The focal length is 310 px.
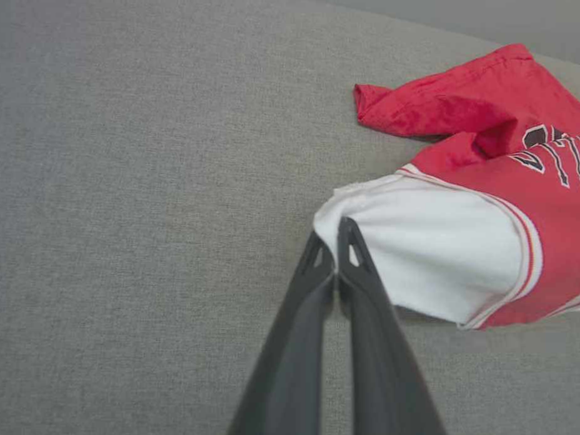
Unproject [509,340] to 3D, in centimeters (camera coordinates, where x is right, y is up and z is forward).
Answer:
(16.8, -9.5, 21.6)

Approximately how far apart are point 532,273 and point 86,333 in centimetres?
25.3

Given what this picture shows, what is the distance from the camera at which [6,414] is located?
0.181 metres

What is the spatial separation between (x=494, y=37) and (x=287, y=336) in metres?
0.721

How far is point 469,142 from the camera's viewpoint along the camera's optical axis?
0.249 meters

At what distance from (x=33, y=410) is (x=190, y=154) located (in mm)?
182

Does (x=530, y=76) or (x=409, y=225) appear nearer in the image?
(x=409, y=225)

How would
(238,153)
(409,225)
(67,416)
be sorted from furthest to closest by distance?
1. (238,153)
2. (67,416)
3. (409,225)

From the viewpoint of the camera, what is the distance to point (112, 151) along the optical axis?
23.4 centimetres

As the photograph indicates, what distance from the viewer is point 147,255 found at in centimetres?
21.2

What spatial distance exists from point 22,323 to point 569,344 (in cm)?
38.7

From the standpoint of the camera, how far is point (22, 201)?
0.217 metres

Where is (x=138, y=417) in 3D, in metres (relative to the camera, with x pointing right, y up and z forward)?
(-0.088, -0.117, 0.187)

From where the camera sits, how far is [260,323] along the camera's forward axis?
0.205 m

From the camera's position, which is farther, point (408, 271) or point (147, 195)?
point (147, 195)

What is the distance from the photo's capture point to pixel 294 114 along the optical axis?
26.2 centimetres

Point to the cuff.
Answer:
(332, 232)

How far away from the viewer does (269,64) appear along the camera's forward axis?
281mm
